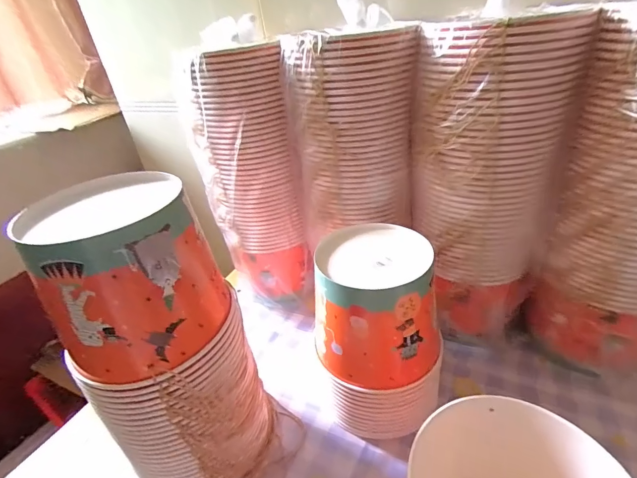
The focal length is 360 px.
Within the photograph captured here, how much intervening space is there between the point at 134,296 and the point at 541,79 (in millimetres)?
424

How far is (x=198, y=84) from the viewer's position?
479mm

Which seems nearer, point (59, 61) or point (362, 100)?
point (362, 100)

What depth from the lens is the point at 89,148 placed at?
1.03 metres

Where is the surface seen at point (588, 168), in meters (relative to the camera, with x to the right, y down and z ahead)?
(0.280, -0.073, 0.376)

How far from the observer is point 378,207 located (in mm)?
487

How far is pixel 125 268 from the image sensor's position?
0.899 feet

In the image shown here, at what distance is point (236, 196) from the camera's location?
0.55 m

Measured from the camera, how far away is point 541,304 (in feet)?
1.55

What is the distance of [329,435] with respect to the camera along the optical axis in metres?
0.47

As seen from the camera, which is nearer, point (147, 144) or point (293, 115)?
point (293, 115)

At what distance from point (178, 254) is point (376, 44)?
12.16 inches

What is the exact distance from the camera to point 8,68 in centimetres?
124.3

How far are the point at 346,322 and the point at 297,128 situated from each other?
0.26 m

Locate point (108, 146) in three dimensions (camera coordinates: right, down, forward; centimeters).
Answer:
(-63.1, -27.8, 109.3)

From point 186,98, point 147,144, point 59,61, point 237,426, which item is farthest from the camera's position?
point 59,61

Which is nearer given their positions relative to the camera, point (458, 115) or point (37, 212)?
point (37, 212)

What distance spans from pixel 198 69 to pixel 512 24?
0.36 meters

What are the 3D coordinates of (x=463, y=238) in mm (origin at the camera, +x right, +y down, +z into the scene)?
(176, 0, 441)

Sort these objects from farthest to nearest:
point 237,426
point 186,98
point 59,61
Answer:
point 59,61 → point 186,98 → point 237,426

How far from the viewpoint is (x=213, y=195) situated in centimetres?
58.0

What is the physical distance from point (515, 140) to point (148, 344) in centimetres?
40.4

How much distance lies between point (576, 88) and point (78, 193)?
51.1 cm
